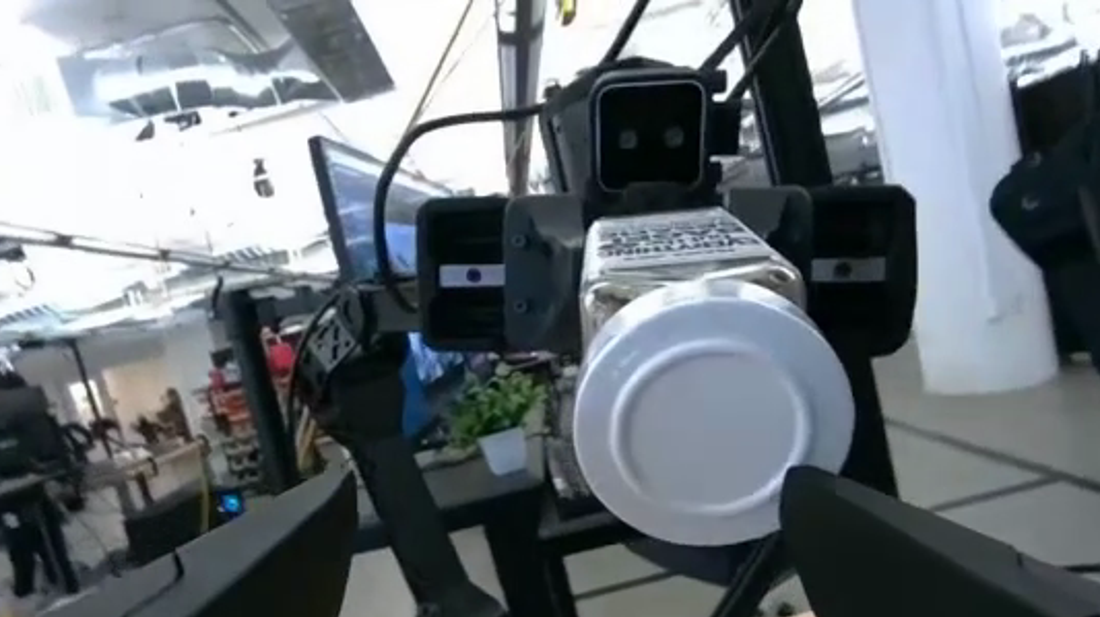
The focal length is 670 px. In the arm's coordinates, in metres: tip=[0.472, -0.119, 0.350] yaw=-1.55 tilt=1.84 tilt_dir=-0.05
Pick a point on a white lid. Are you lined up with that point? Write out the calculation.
White lid: pixel (713, 421)
Spot straight below the gripper: (573, 493)
Gap right in the image ≈ 0.024 m
Gap up in the image ≈ -0.005 m, ignoring height (the point only appears above the landing spot because of the viewpoint)
Image right, in the arm's axes = (cos(yaw), sin(yaw)) = (cos(-1.55), sin(-1.55)) = (0.021, -1.000)
Image up, in the arm's axes = (-sin(yaw), cos(yaw)) = (1.000, 0.021)
Move = gap right × image right + gap up × image up = 0.024 × (0.021, -1.000) + (-0.005) × (1.000, 0.021) = (-0.004, -0.024) m
Target = tip + move = (0.472, -0.119) + (-0.004, -0.024) = (0.468, -0.143) m
Distance to move = √((-0.004)² + (-0.024)²) = 0.024 m
Lined up (within 0.02 m)? 0.024 ≥ 0.02, so no
